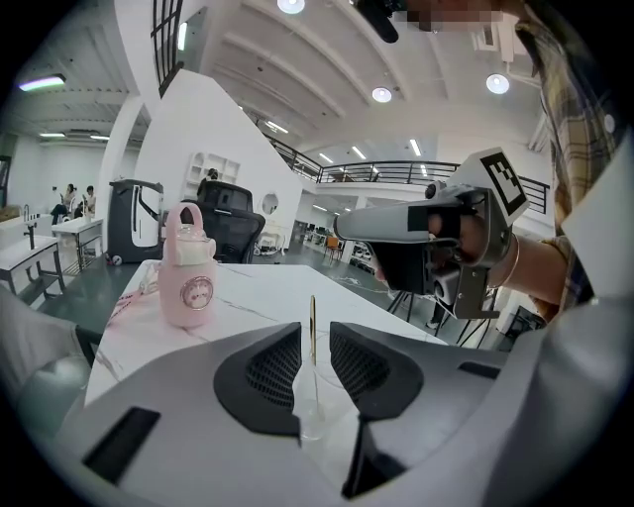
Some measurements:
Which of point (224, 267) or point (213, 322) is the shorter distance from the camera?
point (213, 322)
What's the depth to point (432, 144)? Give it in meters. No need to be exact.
3.6
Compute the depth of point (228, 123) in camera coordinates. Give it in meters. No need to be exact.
2.2
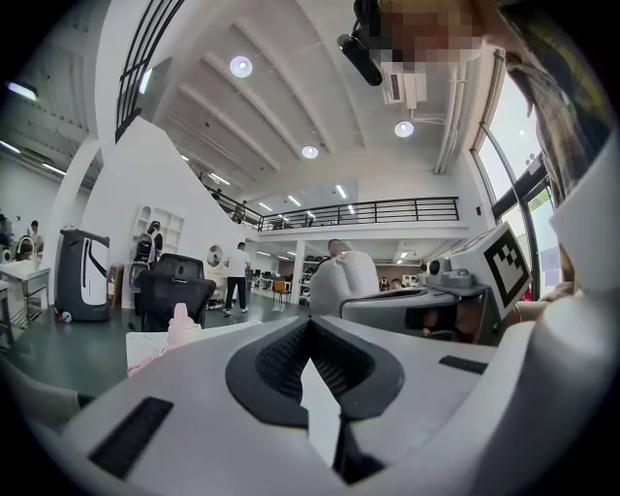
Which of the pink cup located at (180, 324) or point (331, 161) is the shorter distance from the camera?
pink cup located at (180, 324)
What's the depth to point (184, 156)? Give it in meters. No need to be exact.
4.6
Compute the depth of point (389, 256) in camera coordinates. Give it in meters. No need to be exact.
6.0
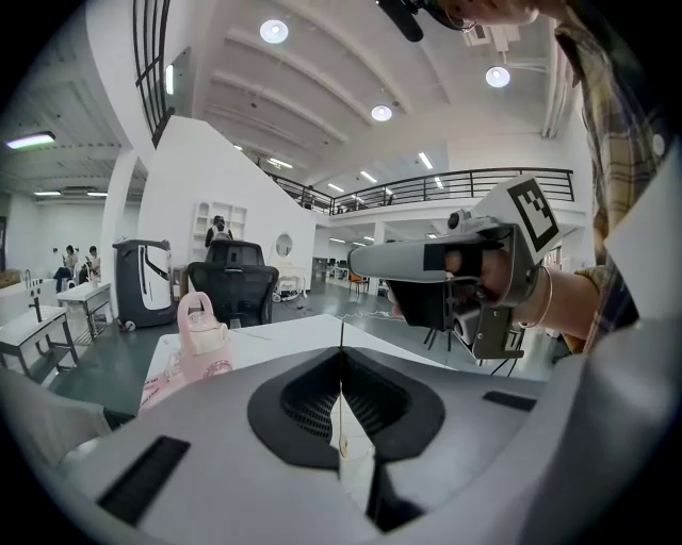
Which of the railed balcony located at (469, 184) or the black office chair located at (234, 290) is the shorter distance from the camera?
black office chair
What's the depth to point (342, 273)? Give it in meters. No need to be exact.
5.8
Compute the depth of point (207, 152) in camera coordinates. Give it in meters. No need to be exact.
2.1
